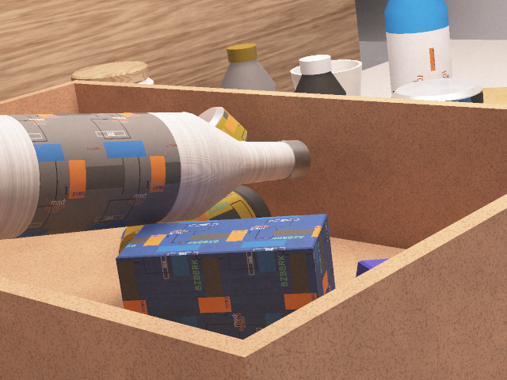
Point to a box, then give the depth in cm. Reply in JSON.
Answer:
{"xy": [227, 271], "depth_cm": 69.7}

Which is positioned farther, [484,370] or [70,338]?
[484,370]

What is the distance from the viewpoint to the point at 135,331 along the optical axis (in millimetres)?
495

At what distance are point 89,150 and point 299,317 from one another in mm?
262

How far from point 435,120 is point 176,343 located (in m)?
0.409

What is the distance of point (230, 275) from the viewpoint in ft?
2.287

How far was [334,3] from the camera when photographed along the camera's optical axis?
186.7 cm

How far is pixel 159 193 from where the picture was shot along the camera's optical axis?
2.438 ft

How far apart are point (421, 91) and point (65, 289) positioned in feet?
1.068

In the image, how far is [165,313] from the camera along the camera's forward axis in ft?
2.341

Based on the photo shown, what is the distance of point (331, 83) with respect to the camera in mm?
1083

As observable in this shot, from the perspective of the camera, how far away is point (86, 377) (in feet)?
1.744

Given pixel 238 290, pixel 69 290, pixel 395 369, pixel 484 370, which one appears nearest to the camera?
pixel 395 369

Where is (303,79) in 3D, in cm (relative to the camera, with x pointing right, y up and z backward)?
(4.7, 10.5, -108.8)

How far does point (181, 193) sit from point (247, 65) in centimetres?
38.9

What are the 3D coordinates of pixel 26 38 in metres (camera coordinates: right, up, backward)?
(-0.283, 0.189, -1.429)

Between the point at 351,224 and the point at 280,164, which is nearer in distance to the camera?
the point at 280,164

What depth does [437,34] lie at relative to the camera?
1.156 m
